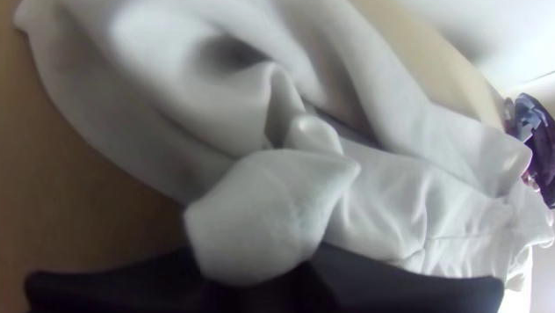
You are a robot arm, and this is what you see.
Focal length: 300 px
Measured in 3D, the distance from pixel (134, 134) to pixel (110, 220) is 3.1 cm.
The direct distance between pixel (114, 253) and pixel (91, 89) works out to 5.8 cm.
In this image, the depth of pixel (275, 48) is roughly 14.5 cm.
